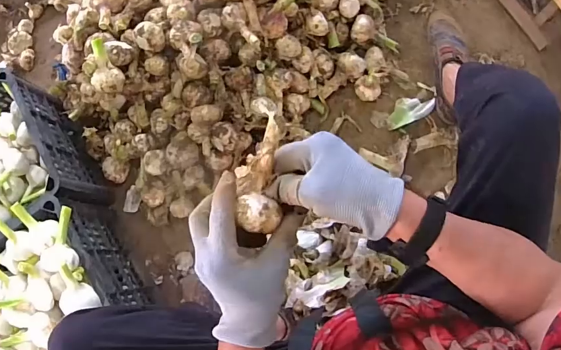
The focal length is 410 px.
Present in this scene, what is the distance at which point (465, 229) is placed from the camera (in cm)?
32.2

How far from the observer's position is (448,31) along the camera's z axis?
72.8 centimetres

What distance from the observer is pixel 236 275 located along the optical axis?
342 millimetres

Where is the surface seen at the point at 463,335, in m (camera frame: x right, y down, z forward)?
(0.171, 0.145, 0.320)

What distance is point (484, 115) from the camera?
1.360 ft

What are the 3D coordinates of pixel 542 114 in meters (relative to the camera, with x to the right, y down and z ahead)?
(0.281, -0.051, 0.359)

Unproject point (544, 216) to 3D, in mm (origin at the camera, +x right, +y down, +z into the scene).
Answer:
(295, 53, 378)

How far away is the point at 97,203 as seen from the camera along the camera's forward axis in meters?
0.725

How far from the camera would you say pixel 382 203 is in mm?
326

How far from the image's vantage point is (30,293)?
526 mm

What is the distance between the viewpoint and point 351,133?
78.0cm

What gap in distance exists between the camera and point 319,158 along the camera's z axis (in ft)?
1.104
